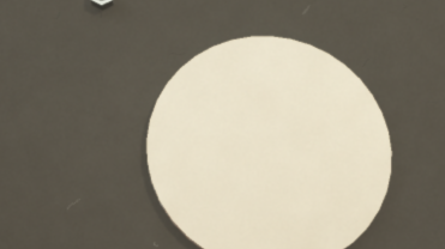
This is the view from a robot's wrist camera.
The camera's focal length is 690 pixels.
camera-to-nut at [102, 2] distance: 31 centimeters
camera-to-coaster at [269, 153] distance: 29 centimeters
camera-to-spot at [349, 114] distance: 30 centimeters
